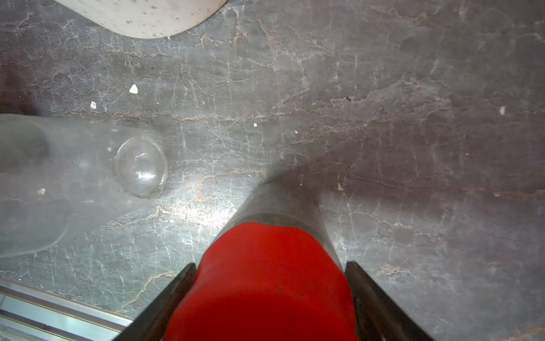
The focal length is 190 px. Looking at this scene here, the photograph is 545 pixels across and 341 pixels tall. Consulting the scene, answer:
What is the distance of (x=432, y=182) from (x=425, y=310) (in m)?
0.11

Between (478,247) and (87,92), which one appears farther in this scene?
(87,92)

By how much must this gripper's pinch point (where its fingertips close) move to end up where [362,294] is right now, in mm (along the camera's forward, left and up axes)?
(-18, -37, 2)

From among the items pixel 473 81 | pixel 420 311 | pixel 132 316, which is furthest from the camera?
pixel 132 316

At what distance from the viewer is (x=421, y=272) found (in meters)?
0.17

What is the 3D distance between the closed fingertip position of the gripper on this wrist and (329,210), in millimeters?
101

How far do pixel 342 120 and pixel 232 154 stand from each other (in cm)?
10.4

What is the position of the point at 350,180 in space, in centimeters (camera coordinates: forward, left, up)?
(17.4, -7.4, -1.2)

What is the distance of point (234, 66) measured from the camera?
17.6 centimetres

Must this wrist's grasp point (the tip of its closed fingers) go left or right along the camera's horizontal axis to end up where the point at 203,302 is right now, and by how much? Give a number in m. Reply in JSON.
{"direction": "left", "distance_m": 0.021}

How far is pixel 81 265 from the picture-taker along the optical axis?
0.22m

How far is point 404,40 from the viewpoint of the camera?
0.517 ft

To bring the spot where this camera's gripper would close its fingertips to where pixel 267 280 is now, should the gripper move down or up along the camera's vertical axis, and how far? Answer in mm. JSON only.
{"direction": "up", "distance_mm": 17}

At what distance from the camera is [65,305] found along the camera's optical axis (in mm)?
225

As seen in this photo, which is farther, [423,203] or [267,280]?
[423,203]

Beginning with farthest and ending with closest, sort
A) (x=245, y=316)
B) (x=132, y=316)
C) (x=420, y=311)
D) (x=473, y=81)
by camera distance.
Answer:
(x=132, y=316)
(x=420, y=311)
(x=473, y=81)
(x=245, y=316)

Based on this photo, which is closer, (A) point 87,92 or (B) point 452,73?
(B) point 452,73

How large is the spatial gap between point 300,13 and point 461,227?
0.22 m

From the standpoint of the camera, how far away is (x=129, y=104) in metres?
0.19

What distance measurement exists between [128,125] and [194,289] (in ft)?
0.62

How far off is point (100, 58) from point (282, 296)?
0.26 m

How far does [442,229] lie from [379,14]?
0.18 metres

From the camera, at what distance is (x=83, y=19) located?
18.8cm

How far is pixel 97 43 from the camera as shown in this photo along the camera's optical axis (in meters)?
0.19

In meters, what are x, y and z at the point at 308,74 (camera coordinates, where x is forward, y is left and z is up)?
(0.169, -0.035, 0.076)

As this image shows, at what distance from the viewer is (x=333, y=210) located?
0.18 meters

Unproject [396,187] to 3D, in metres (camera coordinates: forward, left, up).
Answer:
(0.170, -0.113, -0.017)
